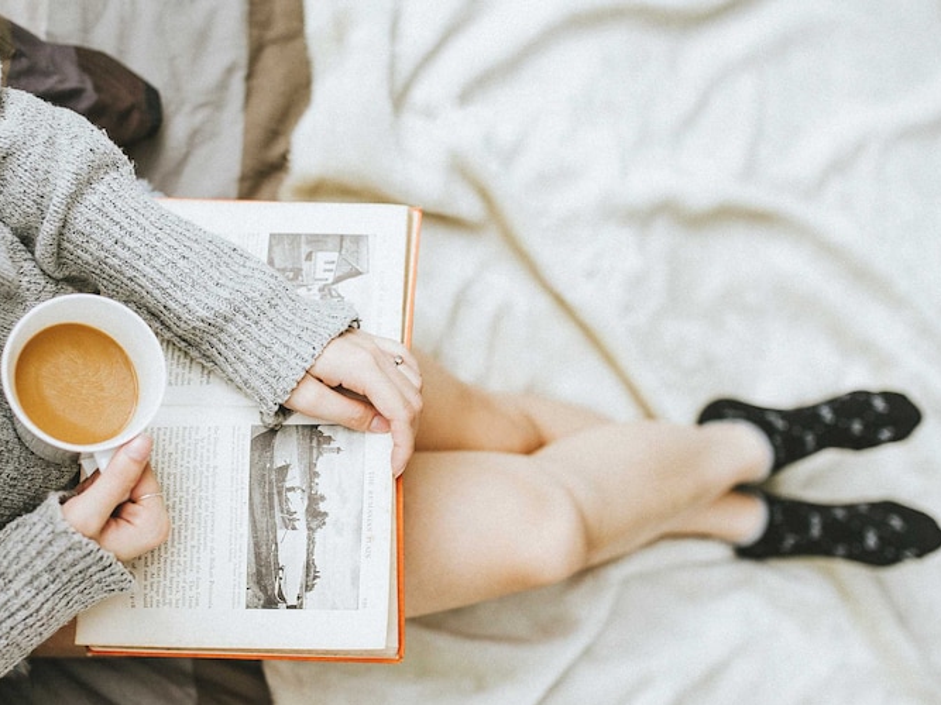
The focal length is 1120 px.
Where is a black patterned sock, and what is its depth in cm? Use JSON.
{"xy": [824, 423], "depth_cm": 97.9}
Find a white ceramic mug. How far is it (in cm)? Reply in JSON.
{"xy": [126, 340], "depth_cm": 65.8}
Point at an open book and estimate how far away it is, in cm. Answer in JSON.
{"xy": [284, 484], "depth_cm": 72.0}
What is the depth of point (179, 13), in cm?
92.6
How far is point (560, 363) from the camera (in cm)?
100.8
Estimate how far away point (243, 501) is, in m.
0.72
